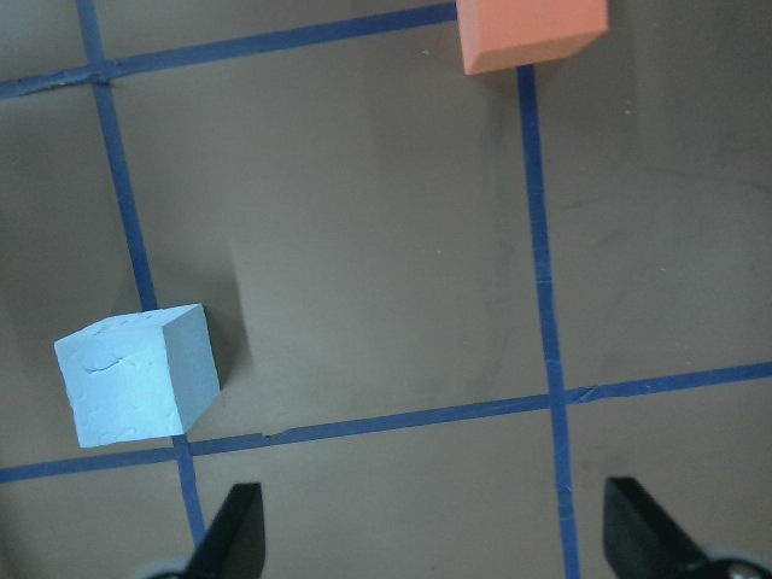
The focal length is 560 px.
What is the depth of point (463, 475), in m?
0.419
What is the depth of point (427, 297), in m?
0.391
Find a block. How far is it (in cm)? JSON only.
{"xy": [138, 370], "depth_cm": 33.1}
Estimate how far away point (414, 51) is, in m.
0.356
